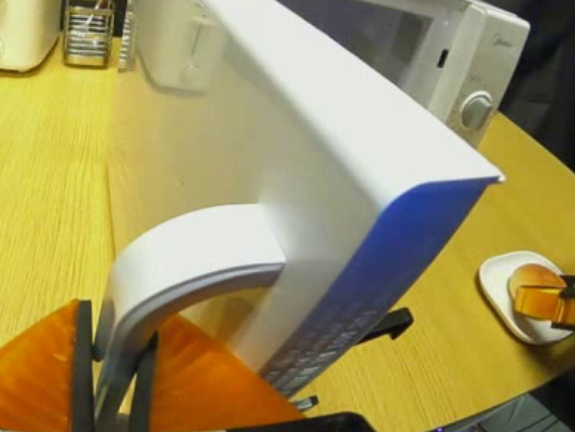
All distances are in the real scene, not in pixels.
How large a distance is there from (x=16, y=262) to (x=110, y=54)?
418 mm

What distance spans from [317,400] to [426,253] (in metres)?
0.210

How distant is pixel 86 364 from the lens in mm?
106

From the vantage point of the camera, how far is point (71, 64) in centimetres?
56.8

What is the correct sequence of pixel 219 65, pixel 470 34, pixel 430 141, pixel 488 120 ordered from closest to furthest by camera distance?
pixel 430 141 < pixel 219 65 < pixel 470 34 < pixel 488 120

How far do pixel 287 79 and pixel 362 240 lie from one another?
0.162ft

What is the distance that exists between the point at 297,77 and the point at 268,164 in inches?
1.01

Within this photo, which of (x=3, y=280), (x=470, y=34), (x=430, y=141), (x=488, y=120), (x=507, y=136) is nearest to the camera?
(x=430, y=141)

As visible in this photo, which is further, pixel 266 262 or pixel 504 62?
pixel 504 62

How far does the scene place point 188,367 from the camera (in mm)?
115

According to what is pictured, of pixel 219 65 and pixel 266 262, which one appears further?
pixel 219 65

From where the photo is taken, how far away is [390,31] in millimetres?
441

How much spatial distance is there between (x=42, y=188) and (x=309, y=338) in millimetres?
325

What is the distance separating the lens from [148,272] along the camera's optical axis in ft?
0.354

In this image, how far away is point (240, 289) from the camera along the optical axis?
115 mm

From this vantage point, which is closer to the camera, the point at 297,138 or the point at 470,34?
the point at 297,138

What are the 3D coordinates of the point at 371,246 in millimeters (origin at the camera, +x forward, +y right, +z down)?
(95, 17, 7)

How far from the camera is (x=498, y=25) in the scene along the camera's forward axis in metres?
0.406

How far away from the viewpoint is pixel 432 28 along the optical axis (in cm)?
43.1

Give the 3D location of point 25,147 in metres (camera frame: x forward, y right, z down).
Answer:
(0.393, -0.246, -0.068)

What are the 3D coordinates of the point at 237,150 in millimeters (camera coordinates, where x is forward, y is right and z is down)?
(136, -15, -22)

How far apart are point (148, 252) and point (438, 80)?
440 mm

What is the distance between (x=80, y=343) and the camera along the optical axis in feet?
0.373
